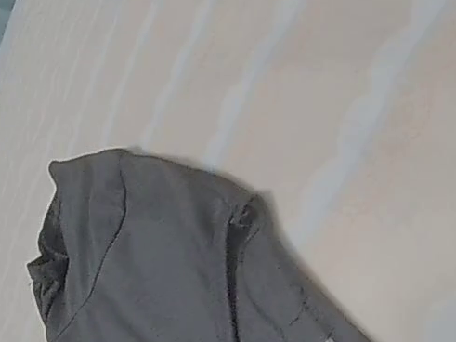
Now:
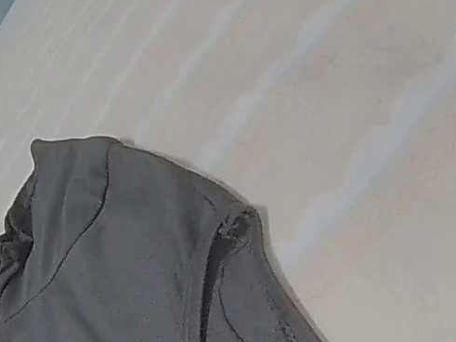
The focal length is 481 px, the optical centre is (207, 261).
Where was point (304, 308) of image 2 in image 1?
[318, 279]
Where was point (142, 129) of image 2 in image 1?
[147, 135]
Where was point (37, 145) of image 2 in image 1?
[55, 166]
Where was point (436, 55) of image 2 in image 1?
[401, 16]
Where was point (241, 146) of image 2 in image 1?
[239, 136]
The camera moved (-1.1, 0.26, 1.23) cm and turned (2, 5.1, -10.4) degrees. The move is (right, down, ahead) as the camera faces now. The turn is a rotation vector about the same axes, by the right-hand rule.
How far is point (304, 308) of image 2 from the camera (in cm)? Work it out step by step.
Same point in image 1: (318, 279)
Lens distortion: small
Corrected for the turn = (318, 279) rotated by (-2, -5.1, 10.4) degrees = (268, 311)
Shift in x = 268 - 304 = -36 px
Pixels from centre = 268 - 207 = 61 px
Depth = (focal length * move right - pixels from centre * move ahead) / shift = (481 * (-1.1) - 61 * 1.23) / (-36) = (-529.1 - 75.03) / (-36) = -604.13 / (-36) = 16.8 cm
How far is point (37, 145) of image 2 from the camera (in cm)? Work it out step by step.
Same point in image 1: (55, 166)
Lens distortion: too large to triangulate
Estimated depth: about 40.6 cm
